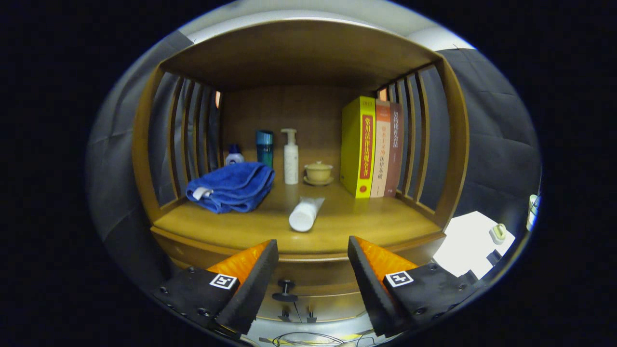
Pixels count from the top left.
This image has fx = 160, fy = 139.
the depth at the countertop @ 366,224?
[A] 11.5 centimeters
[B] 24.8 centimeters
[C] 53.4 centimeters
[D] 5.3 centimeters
B

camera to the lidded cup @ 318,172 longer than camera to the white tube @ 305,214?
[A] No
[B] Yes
B

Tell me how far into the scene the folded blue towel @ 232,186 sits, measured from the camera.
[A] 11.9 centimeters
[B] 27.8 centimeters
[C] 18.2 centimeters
B

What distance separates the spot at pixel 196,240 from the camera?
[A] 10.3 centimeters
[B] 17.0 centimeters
B

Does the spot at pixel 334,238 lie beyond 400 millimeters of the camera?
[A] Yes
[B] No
B

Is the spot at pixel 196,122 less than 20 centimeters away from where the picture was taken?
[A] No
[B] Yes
A

